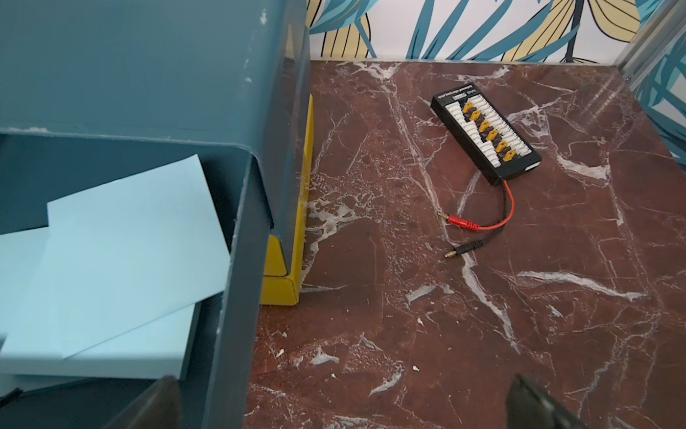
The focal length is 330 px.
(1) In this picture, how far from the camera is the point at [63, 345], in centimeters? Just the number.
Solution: 15.2
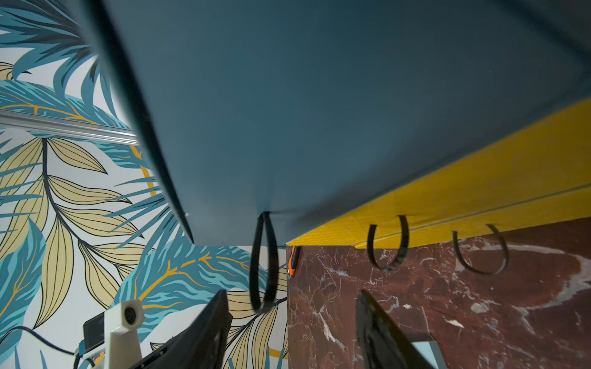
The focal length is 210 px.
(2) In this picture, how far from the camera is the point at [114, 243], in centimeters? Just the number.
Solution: 56.2
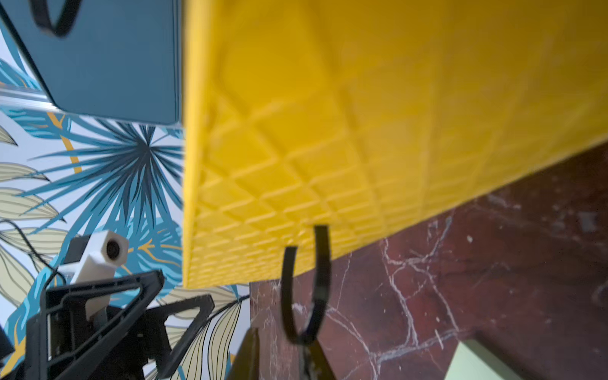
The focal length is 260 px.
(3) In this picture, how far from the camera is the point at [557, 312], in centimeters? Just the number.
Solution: 11.5
